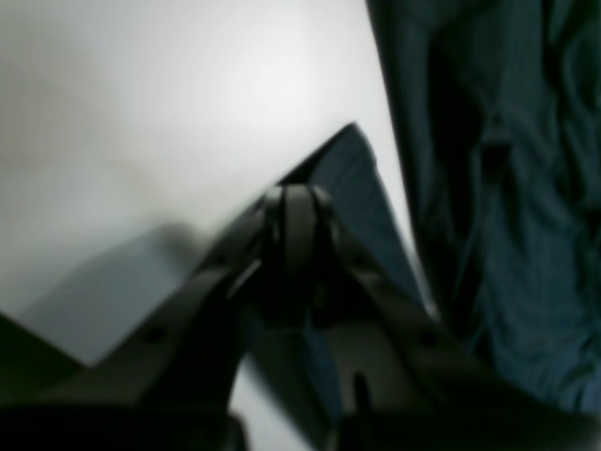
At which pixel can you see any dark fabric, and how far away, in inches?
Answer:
(359, 187), 6.6 inches
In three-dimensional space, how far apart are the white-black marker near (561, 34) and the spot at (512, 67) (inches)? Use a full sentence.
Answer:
I don't see a white-black marker.
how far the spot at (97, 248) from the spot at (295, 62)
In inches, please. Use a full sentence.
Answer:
A straight line from the spot at (97, 248) to the spot at (295, 62) would be 4.4 inches long.
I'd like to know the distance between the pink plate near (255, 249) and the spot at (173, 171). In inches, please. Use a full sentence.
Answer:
I can't see the pink plate here.
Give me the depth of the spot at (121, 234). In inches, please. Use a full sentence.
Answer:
The camera sees the spot at (121, 234) at a depth of 4.6 inches.
